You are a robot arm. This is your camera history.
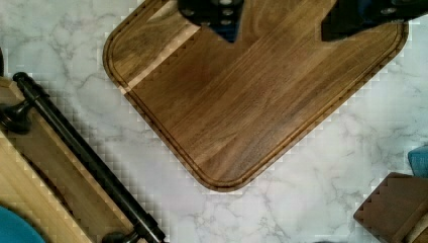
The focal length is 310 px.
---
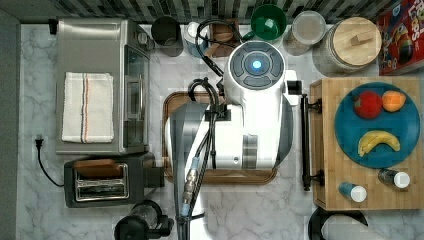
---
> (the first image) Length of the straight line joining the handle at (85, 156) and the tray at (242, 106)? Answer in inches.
8.7
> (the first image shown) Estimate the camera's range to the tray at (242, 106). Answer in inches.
18.0
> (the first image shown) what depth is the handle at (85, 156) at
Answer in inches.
15.5
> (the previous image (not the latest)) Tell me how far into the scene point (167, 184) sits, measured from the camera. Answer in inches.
18.6
